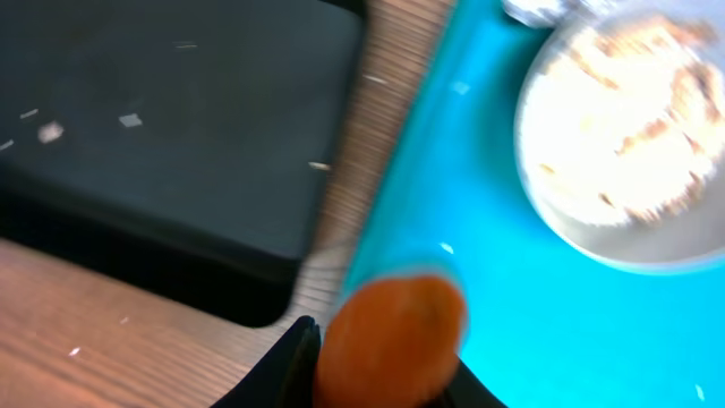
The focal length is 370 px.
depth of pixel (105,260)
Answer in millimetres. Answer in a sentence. Pixel (105,260) appears at a camera distance of 249 mm.
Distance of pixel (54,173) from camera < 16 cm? no
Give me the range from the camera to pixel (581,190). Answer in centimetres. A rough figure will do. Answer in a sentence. The z-distance from the camera to pixel (581,190) is 19 cm.
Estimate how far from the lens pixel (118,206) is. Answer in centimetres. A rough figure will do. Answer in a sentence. The estimated depth of pixel (118,206) from the camera is 24 cm.
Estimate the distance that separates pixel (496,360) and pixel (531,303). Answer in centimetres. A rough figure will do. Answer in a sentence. Between pixel (496,360) and pixel (531,303), the distance is 4 cm.
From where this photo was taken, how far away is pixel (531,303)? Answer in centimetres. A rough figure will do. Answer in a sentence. Pixel (531,303) has a depth from the camera of 22 cm.
